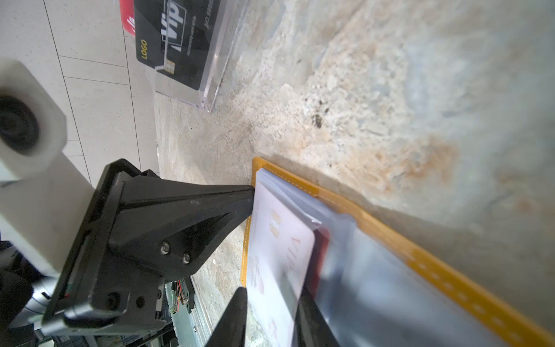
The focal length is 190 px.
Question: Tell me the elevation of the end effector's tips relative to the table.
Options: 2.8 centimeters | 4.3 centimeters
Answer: 2.8 centimeters

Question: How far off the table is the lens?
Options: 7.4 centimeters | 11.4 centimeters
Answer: 7.4 centimeters

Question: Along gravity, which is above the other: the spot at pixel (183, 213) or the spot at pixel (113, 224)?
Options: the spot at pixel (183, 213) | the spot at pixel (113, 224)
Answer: the spot at pixel (113, 224)

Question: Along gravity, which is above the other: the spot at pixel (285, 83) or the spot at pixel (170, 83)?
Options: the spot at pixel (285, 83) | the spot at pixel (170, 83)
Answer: the spot at pixel (170, 83)

